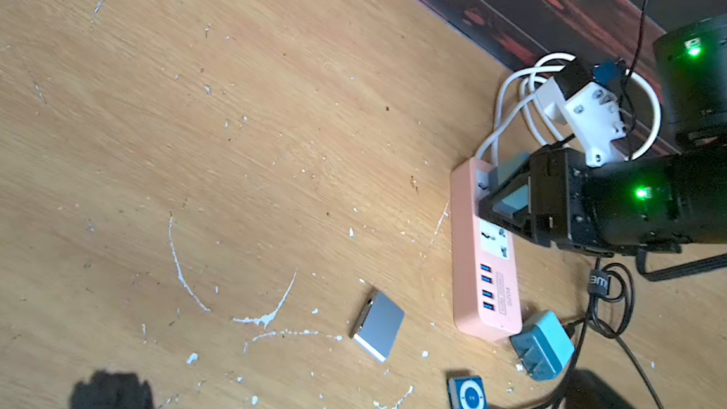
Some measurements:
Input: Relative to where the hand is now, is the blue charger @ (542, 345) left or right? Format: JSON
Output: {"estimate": "right"}
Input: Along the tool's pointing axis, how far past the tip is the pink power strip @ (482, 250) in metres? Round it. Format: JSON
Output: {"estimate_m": 0.24}
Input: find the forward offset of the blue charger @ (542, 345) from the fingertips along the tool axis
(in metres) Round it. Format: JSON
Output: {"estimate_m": 0.19}
